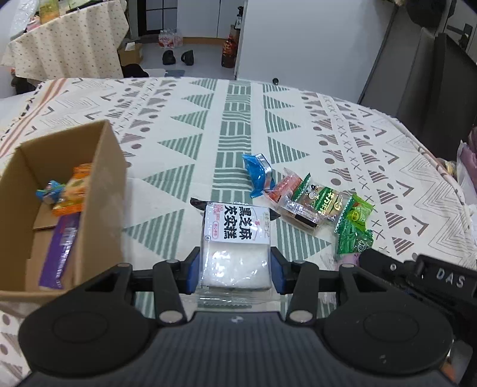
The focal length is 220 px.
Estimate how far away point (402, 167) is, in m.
0.36
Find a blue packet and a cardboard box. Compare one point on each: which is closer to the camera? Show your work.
Blue packet: at (259, 168), depth ≈ 28.5 cm
Cardboard box: at (48, 157), depth ≈ 21.0 cm
Comparison: 21.0 < 28.5
Answer: cardboard box
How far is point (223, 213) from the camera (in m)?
0.14
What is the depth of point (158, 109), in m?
0.40
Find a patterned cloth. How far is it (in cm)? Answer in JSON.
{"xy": [78, 43], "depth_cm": 48.9}
